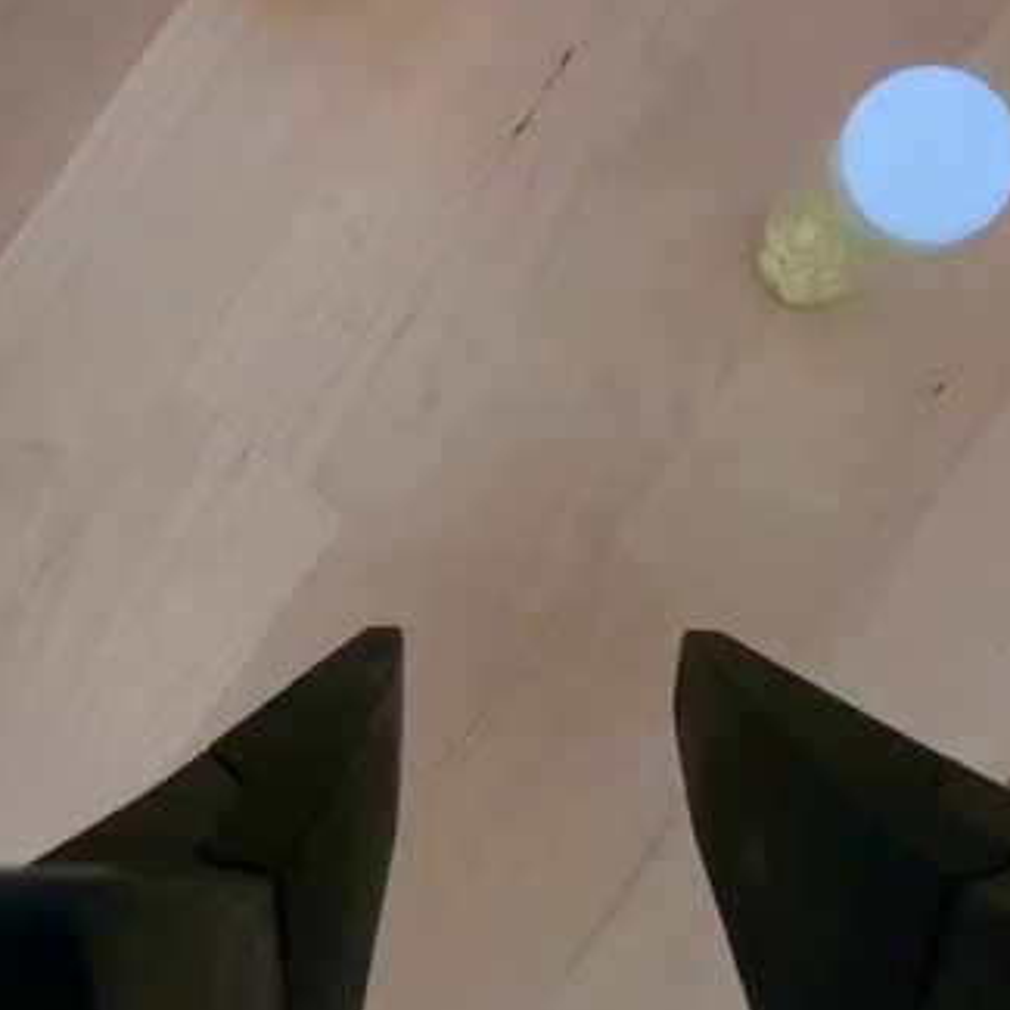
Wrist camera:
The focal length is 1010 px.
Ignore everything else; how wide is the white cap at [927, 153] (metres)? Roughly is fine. Roughly 0.03 metres.
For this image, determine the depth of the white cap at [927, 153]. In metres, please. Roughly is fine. Close to 0.15 metres.
